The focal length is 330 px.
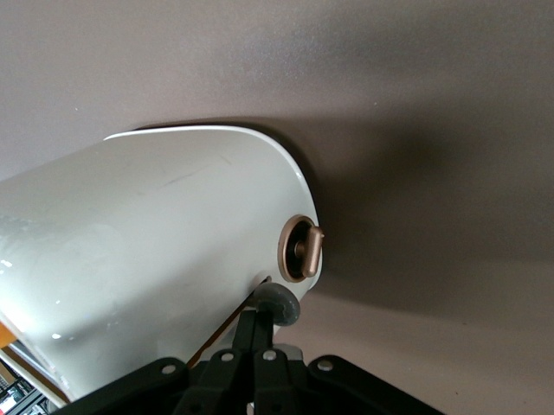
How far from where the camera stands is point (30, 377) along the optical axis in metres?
0.212

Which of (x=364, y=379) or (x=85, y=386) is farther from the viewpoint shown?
(x=85, y=386)

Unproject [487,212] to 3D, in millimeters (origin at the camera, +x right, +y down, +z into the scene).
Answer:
(108, 2, 172)

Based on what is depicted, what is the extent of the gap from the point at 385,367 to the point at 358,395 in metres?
0.213

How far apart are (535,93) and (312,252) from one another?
12.6cm

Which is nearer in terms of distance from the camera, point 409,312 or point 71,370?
point 71,370

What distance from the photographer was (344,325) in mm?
275

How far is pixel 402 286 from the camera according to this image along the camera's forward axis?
0.736 ft

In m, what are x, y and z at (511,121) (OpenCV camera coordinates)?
(0.104, -0.039, 0.148)

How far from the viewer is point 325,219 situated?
0.761ft

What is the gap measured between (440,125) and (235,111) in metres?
0.130

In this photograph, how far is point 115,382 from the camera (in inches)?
3.77

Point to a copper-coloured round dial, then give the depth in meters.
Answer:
(301,248), 0.191 meters

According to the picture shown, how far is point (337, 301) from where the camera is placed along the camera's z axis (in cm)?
26.6

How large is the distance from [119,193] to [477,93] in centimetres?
16.6

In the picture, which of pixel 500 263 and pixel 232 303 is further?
pixel 500 263

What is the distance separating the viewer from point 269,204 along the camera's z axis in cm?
17.7

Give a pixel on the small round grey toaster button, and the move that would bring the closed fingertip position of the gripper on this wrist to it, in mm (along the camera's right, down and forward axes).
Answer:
[279,305], offset (9, -9, -2)

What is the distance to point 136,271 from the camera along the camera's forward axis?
0.124 m
